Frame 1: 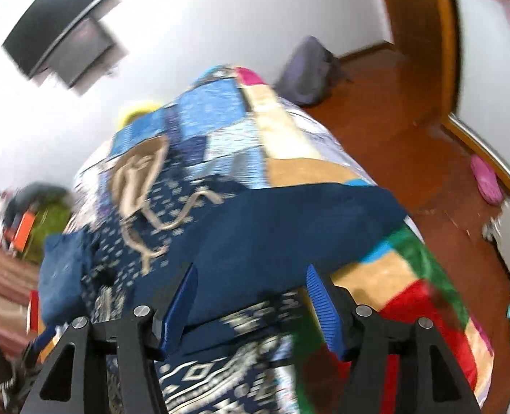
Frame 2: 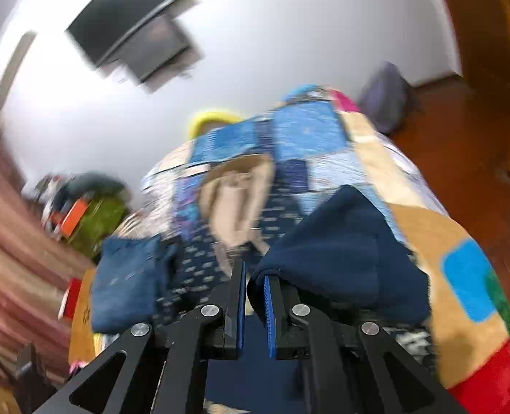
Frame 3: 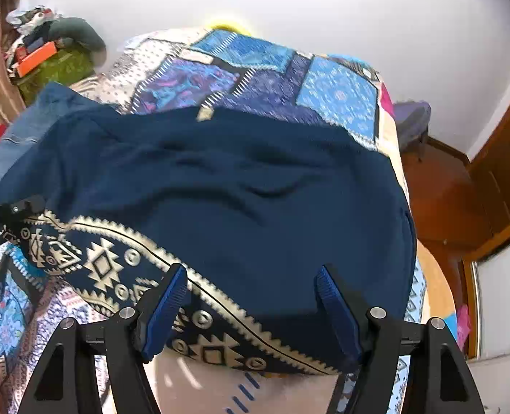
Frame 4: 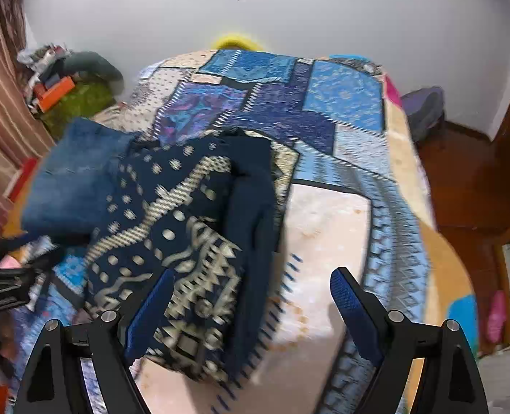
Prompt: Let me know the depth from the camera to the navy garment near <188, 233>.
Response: 18.0 cm

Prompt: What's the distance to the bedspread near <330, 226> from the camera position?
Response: 21.4 cm

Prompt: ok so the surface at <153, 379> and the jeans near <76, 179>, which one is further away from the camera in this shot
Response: the jeans near <76, 179>

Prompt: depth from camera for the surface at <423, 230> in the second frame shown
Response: 24.9 cm

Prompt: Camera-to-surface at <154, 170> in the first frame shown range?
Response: 42.6 cm

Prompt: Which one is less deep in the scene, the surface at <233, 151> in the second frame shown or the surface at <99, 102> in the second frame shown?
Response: the surface at <233, 151> in the second frame shown

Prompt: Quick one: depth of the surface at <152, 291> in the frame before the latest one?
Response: 8.3 cm

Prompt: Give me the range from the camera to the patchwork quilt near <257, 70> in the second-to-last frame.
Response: 44.2 cm

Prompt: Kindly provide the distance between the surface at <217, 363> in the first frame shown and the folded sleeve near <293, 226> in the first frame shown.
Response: 14.8 cm

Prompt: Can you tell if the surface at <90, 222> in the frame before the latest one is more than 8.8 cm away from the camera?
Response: yes

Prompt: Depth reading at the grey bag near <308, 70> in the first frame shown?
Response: 112.6 cm

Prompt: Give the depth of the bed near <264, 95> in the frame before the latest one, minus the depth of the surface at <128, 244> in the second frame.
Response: -11.8 cm

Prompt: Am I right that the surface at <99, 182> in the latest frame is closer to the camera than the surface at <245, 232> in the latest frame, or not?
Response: no

